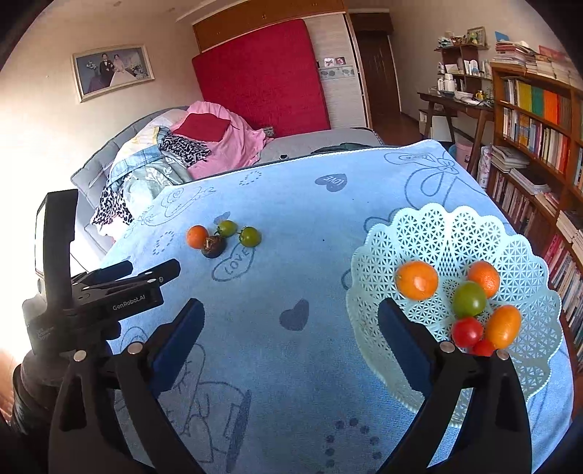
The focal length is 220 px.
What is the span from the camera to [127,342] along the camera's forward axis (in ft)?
0.76

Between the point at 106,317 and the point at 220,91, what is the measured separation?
3.60 m

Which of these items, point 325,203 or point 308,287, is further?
point 325,203

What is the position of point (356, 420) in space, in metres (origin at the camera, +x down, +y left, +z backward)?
(0.146, -0.054, -0.130)

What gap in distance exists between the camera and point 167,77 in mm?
2057

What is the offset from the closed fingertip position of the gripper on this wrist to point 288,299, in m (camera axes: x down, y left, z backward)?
(0.031, 0.002, -0.116)

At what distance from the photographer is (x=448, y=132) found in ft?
6.67

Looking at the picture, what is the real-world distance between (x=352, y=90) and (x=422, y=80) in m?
1.32

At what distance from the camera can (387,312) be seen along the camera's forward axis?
97 mm

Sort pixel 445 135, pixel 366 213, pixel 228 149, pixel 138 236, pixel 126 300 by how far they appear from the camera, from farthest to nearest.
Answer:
pixel 445 135
pixel 228 149
pixel 138 236
pixel 366 213
pixel 126 300

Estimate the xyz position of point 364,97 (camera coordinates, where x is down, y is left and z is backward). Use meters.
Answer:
(-2.133, -1.147, -2.748)

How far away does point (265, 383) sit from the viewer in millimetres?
177

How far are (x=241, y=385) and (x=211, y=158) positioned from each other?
1439 millimetres

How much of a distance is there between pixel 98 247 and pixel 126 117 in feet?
4.46

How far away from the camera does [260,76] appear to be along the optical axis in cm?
251.4

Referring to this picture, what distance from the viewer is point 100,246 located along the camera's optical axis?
130.8 centimetres

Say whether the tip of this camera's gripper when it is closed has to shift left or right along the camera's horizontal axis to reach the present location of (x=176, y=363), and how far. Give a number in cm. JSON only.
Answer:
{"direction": "left", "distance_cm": 4.9}

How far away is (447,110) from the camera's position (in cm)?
185.6

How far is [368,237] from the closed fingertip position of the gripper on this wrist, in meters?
0.10

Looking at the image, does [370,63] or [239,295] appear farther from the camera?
[370,63]

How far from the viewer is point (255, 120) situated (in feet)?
9.55

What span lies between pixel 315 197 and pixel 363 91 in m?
3.33

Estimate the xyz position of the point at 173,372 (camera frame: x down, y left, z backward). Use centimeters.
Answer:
(5.5, 4.8, -7.2)

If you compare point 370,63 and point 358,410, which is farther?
point 370,63

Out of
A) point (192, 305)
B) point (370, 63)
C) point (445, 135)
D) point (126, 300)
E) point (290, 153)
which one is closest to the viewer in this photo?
point (192, 305)

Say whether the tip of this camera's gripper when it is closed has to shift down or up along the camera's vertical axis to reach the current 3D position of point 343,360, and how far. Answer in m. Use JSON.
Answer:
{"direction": "down", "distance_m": 0.073}

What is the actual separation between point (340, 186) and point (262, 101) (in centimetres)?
301.7
